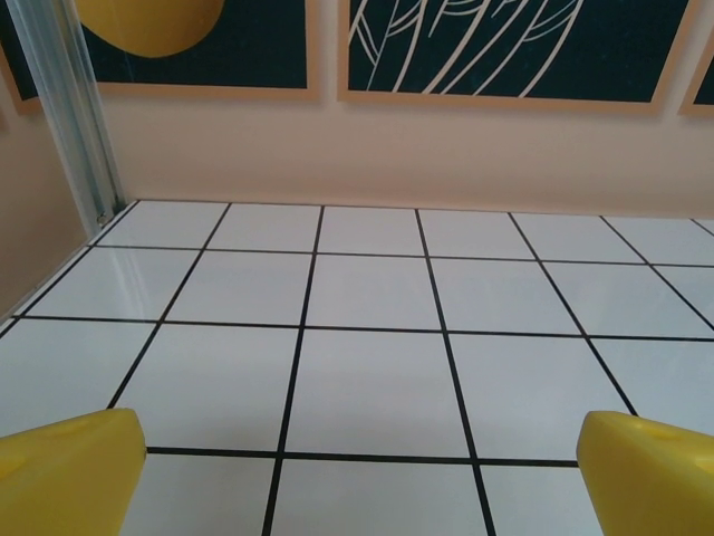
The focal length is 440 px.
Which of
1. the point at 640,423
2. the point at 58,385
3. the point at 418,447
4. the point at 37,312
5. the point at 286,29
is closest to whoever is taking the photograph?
the point at 640,423

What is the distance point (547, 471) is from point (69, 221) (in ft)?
1.596

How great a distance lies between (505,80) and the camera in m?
0.439

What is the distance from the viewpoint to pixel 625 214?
505 mm

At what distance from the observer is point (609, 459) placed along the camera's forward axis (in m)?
0.085

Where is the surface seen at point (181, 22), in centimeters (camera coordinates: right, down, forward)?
(-16.7, -23.8, 42.0)

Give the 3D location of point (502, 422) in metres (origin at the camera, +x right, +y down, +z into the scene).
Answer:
(0.082, 0.085, 0.245)

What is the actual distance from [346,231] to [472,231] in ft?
0.408

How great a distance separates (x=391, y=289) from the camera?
13.80 inches

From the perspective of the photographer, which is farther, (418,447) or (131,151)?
(131,151)

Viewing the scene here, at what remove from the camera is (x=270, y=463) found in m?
0.220

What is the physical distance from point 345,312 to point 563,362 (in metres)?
0.151

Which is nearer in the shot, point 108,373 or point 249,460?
point 249,460

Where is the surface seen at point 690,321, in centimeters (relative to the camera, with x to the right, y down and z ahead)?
(25.0, 3.8, 32.6)

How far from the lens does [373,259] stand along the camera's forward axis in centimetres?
38.8

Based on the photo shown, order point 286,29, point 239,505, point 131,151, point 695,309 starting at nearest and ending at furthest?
point 239,505, point 695,309, point 286,29, point 131,151

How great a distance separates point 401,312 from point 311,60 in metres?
0.272

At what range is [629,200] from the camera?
0.498m

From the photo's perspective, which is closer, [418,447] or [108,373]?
[418,447]

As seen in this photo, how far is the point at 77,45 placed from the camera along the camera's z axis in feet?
1.398

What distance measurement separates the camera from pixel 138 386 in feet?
0.851

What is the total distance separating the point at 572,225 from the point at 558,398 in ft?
0.830

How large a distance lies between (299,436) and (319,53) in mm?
360
